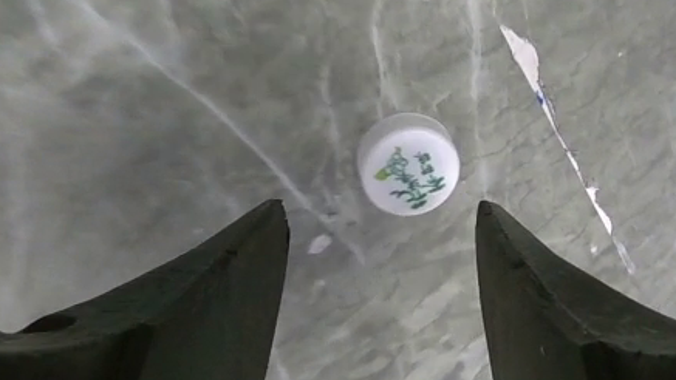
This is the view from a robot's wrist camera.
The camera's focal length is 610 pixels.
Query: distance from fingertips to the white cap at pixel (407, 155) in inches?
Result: Around 1.3 inches, I'd say.
